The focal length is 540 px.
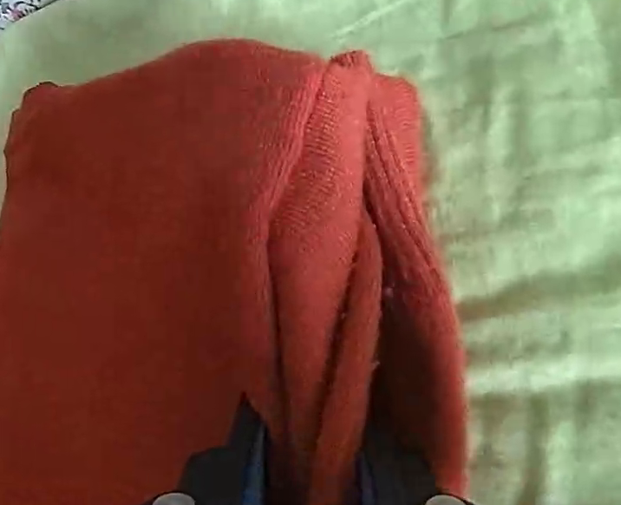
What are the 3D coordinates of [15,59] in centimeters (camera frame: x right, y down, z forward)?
(-21.2, -14.1, 32.5)

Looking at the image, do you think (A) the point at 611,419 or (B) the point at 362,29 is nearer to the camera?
(A) the point at 611,419

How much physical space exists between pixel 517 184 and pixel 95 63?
24.6 cm

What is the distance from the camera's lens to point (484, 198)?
0.137 m

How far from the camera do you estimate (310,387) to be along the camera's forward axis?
0.100m

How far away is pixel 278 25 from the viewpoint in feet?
0.684

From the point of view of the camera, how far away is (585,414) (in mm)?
109

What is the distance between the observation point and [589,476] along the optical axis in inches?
4.07

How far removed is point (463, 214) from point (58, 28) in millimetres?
292

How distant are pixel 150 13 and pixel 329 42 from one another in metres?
0.117

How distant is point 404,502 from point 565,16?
0.141 metres

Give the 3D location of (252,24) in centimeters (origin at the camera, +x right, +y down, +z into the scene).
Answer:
(-2.5, -9.9, 21.7)

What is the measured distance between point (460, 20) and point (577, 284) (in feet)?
0.311

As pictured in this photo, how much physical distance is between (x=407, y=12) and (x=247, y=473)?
15.7 cm

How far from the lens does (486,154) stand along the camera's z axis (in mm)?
140

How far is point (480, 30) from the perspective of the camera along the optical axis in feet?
0.505

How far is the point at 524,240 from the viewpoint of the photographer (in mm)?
128

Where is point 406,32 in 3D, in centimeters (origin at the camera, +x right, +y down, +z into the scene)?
(3.3, -7.6, 17.1)

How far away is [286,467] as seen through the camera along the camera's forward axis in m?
0.099
